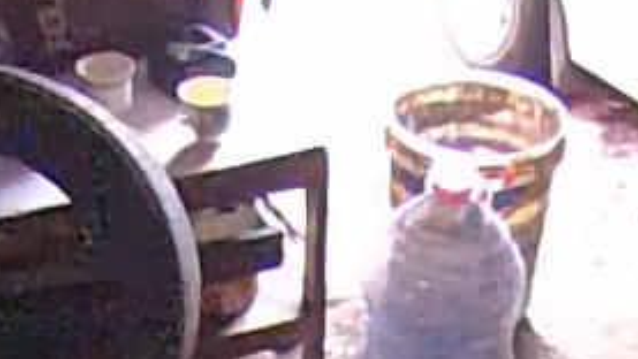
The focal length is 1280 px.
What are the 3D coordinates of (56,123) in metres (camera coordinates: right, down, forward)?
(-0.317, -0.067, 1.567)

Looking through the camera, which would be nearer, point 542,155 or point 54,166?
point 54,166

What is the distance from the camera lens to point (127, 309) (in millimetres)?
1646

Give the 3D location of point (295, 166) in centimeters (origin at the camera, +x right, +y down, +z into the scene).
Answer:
(-3.3, -1.8, 183.8)

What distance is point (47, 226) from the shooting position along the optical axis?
1628 millimetres

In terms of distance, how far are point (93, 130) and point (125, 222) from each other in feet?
0.404

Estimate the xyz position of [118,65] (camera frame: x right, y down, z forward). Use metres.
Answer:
(-0.268, -0.152, 1.742)

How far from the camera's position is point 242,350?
1.878 meters

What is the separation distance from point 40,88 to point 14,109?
4.4cm

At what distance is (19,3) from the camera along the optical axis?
188.2 centimetres

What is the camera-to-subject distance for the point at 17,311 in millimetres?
1683

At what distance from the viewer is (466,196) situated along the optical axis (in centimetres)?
183.2

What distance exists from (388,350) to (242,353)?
0.783ft

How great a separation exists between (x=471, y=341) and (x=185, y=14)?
64.3 centimetres

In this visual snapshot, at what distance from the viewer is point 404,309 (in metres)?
1.953

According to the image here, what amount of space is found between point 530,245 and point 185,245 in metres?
0.749

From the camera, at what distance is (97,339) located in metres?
1.677

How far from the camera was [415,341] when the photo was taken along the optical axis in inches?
76.54

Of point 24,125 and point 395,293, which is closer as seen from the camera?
point 24,125

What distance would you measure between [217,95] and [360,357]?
0.537 metres
